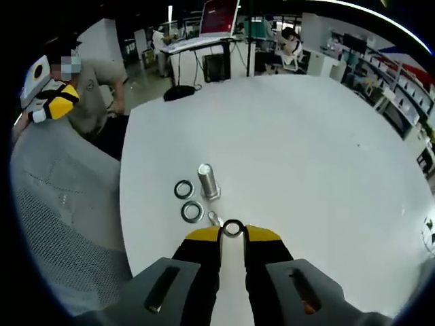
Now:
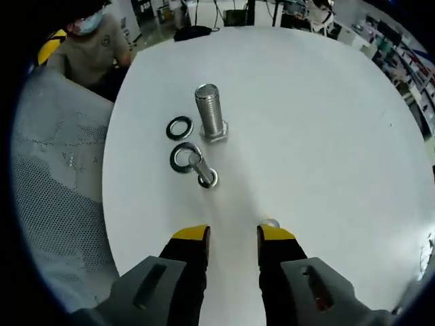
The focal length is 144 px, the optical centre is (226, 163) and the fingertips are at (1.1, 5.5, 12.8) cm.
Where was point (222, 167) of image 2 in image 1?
[220, 216]
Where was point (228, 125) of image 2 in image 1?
[220, 188]
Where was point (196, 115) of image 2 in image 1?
[195, 180]
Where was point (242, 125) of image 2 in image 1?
[232, 179]
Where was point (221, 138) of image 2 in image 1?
[217, 196]
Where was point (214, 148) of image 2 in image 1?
[212, 204]
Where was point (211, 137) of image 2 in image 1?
[209, 196]
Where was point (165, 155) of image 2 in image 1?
[176, 210]
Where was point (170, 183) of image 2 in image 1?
[183, 230]
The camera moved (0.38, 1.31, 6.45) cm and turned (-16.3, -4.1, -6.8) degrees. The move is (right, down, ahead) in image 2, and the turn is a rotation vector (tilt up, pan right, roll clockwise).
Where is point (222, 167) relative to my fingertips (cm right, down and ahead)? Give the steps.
Match in image 1: (220, 216)
Lens distortion: small
Corrected for the turn = (220, 216) rotated by (16.3, 4.1, 6.8) degrees = (227, 172)
Parallax in x = 227 - 222 = 5 px, too small to triangulate
Depth by eye ~ 14.6 cm
Right of the camera = (x - centre x) * depth / focal length = (222 - 226) * 14.6 / 144 = -0.4 cm
Down from the camera = (y - centre y) * depth / focal length = (167 - 163) * 14.6 / 144 = 0.4 cm
Offset = (right, down, depth) - fingertips = (-0.4, 0.4, 14.6) - (1.1, 5.5, 12.8) = (-1.5, -5.1, 1.8) cm
Between the fingers? no
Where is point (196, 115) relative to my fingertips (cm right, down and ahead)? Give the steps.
Match in image 1: (195, 180)
Lens distortion: small
Corrected for the turn = (195, 180) rotated by (16.3, 4.1, 6.8) degrees = (206, 136)
Parallax in y = 136 - 115 = 21 px
Pixels from centre = 136 - 163 = -27 px
Depth = (focal length * move down - pixels from centre * move ahead) / parallax = (144 * 1.31 - (-27) * 6.45) / 21 = (188.64 - (-174.15)) / 21 = 362.79 / 21 = 17.3 cm
Right of the camera ~ -3.9 cm
Down from the camera ~ -6.0 cm
Offset = (right, down, depth) - fingertips = (-3.9, -6.0, 17.3) - (1.1, 5.5, 12.8) = (-5.0, -11.5, 4.5) cm
Between the fingers? no
